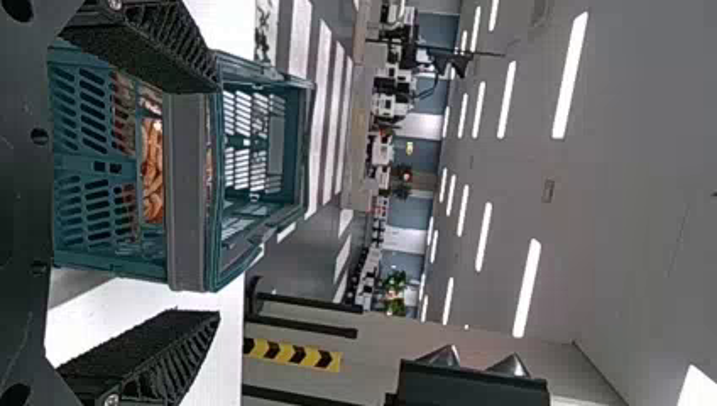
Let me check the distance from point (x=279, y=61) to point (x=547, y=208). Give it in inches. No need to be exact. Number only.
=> 125
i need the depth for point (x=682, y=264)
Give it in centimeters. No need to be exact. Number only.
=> 208
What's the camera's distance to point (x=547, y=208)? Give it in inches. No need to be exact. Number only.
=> 159
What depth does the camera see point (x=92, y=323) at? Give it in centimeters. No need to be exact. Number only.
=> 38
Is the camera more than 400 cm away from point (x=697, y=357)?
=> Nope.
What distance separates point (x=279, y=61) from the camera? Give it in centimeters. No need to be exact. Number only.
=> 284
